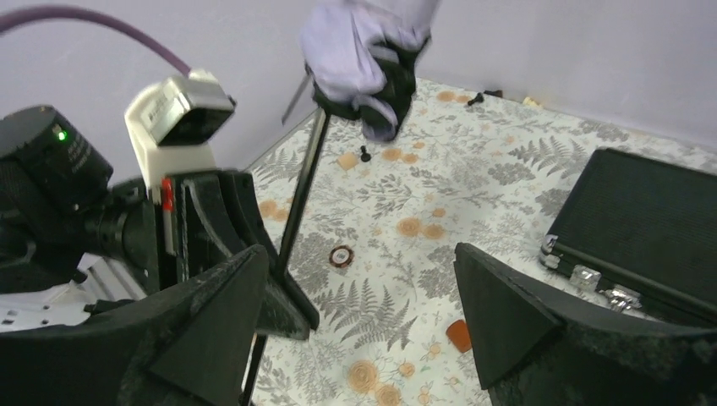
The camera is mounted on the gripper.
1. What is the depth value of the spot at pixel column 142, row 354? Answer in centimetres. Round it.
7 centimetres.
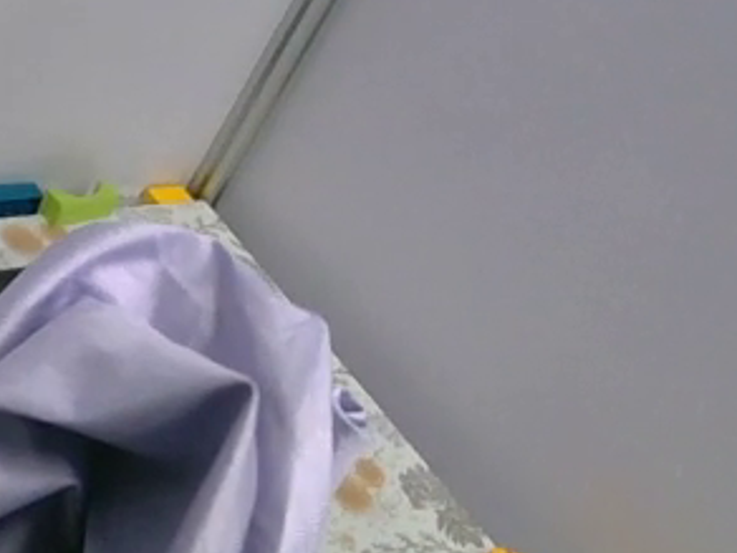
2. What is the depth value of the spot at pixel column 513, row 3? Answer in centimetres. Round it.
95 centimetres.
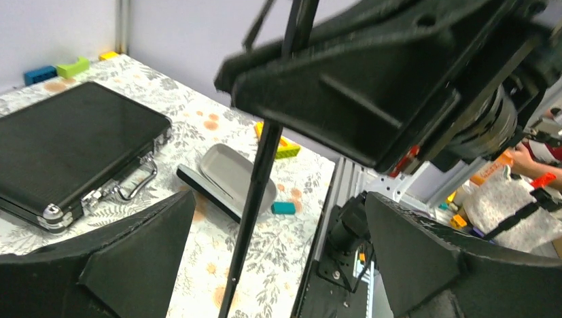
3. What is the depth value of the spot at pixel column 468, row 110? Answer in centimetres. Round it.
13 centimetres.
